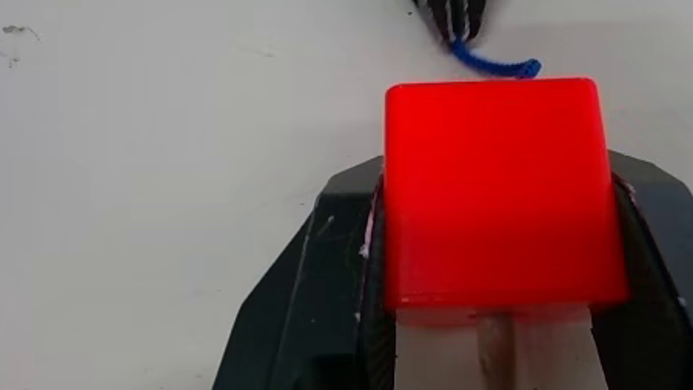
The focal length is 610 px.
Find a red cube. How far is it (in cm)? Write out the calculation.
Pixel: (499, 199)
Endpoints: (496, 81), (507, 309)
Size in pixels = √((507 - 496)² + (309 - 81)²) = 228 px
Actual size ≈ 2.9 cm
Depth = focal length × actual size / size in pixels = 610 × 2.9 / 228 = 7.8 cm
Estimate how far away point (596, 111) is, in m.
0.08
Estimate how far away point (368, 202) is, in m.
0.07
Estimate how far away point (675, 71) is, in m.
0.11
